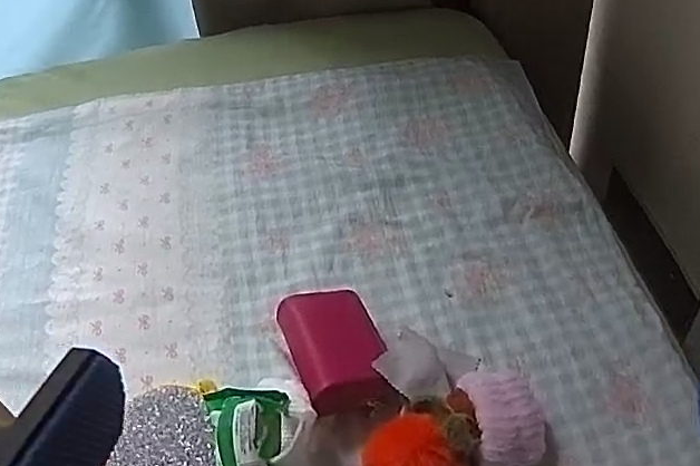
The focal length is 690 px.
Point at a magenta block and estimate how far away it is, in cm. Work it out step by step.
Position in the image: (333, 349)
Opposite edges: (292, 366), (380, 336)
Size in pixels = sqrt((380 - 292)**2 + (366 - 336)**2) = 93 px
Actual size ~ 7.3 cm
Depth = focal length * actual size / size in pixels = 690 * 7.3 / 93 = 54.2 cm
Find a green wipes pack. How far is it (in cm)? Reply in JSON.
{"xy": [255, 455], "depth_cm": 43.8}
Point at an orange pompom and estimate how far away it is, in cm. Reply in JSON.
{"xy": [415, 460], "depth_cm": 43.5}
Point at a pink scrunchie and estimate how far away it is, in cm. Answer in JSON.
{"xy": [506, 416], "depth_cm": 46.6}
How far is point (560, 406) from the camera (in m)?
0.511
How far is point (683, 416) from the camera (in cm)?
48.5
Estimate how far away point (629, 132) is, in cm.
90.8
